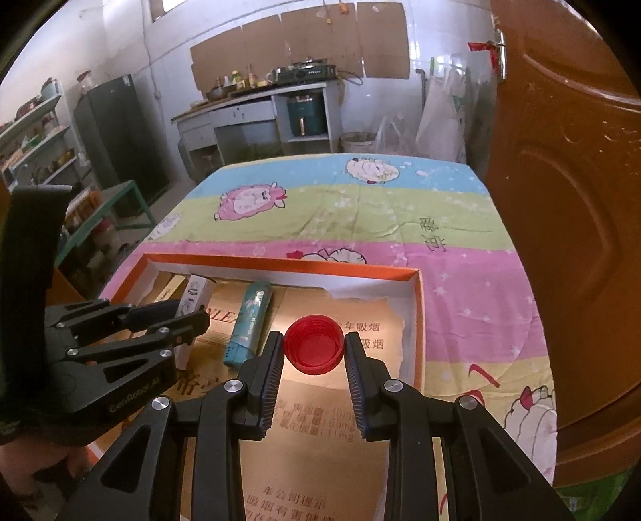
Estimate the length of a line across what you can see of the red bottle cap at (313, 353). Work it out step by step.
Actual size ≈ 3.1 cm
Opposite edges: (313, 314), (314, 375)
Size in the image = √((314 − 313)² + (375 − 314)²) = 61 px
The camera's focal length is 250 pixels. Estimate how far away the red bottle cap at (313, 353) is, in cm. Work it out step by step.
Distance = focal length × actual size ÷ size in the image = 250 × 3.1 ÷ 61 = 12.7 cm
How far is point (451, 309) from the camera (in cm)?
18.5
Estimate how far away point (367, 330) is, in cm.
17.8
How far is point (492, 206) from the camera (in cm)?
28.0
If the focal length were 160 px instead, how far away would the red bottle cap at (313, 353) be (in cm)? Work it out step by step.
Distance = focal length × actual size ÷ size in the image = 160 × 3.1 ÷ 61 = 8.1 cm
